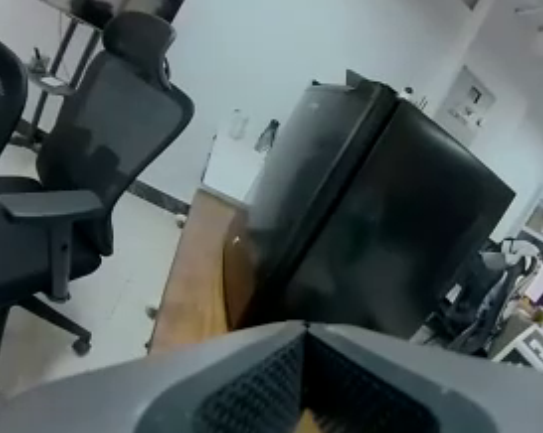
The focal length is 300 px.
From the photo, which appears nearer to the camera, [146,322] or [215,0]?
[146,322]

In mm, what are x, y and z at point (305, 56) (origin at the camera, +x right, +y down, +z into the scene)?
(220, -1100, 1876)

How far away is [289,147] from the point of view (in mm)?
602

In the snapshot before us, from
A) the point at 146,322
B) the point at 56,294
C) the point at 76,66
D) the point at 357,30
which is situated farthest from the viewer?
the point at 357,30

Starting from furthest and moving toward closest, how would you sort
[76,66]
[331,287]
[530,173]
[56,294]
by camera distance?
[530,173], [76,66], [56,294], [331,287]

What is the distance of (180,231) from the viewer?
2.059 m

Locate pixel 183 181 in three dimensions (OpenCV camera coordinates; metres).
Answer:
(-0.629, -0.243, 2.119)

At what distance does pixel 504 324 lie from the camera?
1346 mm

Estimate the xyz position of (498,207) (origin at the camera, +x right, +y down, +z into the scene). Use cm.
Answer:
(42.7, -0.8, 47.9)

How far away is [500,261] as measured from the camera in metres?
1.433

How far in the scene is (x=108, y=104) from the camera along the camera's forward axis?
872 mm

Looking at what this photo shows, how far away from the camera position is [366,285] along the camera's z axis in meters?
0.502

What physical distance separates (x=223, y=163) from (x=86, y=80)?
652 millimetres

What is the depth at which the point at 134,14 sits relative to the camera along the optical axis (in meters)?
0.787

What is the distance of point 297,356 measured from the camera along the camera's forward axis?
0.104m

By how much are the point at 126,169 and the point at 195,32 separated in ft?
4.569

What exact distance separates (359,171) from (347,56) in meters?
1.884

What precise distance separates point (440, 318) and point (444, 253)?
2372 millimetres

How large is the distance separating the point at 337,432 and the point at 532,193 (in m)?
3.765

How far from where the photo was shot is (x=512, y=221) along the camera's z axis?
2676mm

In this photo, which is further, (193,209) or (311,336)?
(193,209)

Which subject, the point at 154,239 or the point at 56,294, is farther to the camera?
the point at 154,239

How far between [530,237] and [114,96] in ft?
12.726
